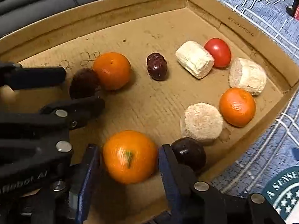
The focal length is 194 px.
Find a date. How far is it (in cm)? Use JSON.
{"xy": [85, 83], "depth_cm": 14.4}
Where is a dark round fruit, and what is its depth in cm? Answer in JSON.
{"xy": [189, 152], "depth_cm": 11.8}
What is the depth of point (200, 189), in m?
0.07
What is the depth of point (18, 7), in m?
0.77
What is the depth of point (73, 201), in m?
0.07
